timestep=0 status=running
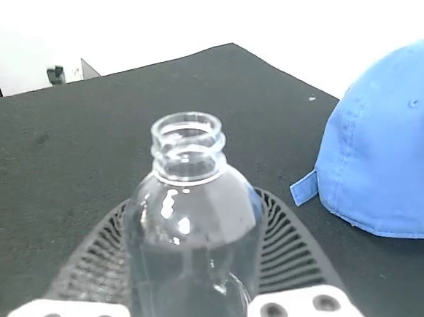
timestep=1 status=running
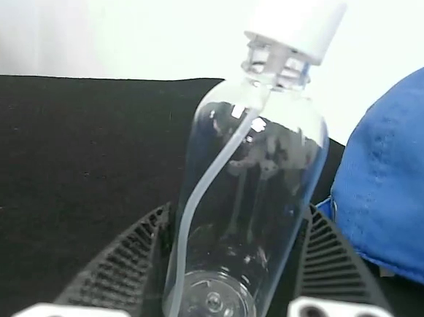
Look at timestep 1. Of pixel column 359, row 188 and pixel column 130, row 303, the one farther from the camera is pixel column 359, row 188.
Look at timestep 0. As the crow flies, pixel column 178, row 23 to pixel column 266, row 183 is 49.4 cm.
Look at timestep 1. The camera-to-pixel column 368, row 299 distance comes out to 7.9 cm.
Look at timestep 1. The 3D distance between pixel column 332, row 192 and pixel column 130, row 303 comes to 14.6 cm.
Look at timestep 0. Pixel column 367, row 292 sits 21.2 cm from the camera.
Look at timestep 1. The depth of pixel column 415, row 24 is 32.7 cm.
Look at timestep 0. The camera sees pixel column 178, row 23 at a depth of 67.8 cm.
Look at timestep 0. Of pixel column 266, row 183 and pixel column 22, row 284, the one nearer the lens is pixel column 22, row 284.
